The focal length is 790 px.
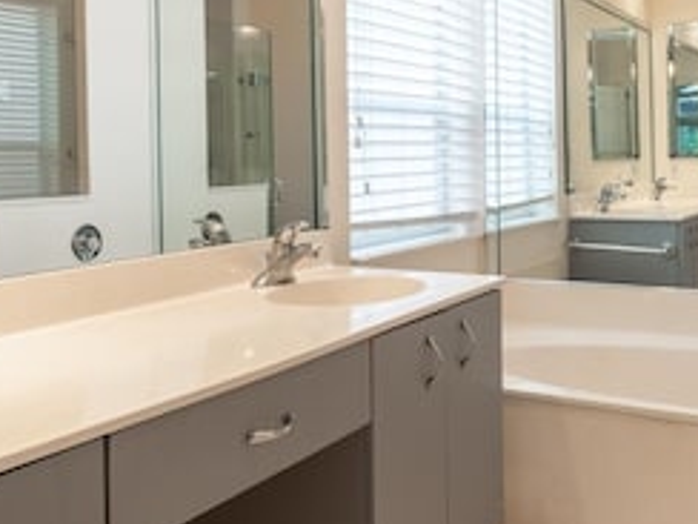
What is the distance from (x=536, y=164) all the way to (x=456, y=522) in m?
1.81

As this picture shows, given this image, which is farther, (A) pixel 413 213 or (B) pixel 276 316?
(A) pixel 413 213

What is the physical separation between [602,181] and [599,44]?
589mm

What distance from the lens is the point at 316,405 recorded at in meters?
1.42

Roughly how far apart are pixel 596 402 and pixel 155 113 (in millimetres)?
1397

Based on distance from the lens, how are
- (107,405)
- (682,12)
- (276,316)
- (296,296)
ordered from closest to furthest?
(107,405) → (276,316) → (296,296) → (682,12)

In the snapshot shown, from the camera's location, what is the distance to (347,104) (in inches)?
93.7

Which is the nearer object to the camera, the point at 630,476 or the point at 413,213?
the point at 630,476

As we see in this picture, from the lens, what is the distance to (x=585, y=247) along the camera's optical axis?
3.24 metres

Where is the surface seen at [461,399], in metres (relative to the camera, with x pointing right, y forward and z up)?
(0.27, 1.90, -0.31)

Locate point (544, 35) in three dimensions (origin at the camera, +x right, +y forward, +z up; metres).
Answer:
(0.85, 3.27, 0.98)

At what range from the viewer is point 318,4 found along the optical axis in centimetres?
224

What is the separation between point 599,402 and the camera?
2.22 m

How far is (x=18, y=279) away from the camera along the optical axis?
60.8 inches

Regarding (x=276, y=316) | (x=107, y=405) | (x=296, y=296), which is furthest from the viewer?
(x=296, y=296)

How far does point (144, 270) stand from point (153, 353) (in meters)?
0.47

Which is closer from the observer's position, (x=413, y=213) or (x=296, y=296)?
(x=296, y=296)

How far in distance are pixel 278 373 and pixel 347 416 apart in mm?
240

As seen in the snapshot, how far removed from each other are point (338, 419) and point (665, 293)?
1884mm

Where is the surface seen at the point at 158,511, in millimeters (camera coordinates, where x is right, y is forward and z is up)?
(-245, 1120, -318)

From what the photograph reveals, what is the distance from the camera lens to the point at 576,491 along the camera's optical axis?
2277 mm

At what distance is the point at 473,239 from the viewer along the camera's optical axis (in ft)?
10.3

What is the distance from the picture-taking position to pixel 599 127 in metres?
3.27
